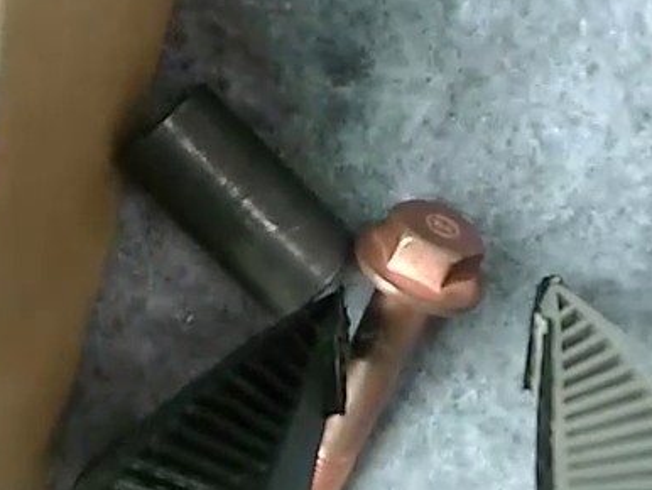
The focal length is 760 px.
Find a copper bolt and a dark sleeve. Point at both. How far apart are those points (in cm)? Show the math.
Copper bolt: pixel (404, 299), depth ≈ 11.5 cm
Dark sleeve: pixel (230, 200), depth ≈ 11.2 cm
Difference in the image plane ≈ 3.0 cm
Depth difference = 11.5 − 11.2 = 0.3 cm
Straight-line distance = √(difference in the image plane² + depth difference²) = √(3.0² + 0.3²) = 3.0 cm
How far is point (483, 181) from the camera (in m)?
0.121
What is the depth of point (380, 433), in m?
0.140
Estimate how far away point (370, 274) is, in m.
0.115
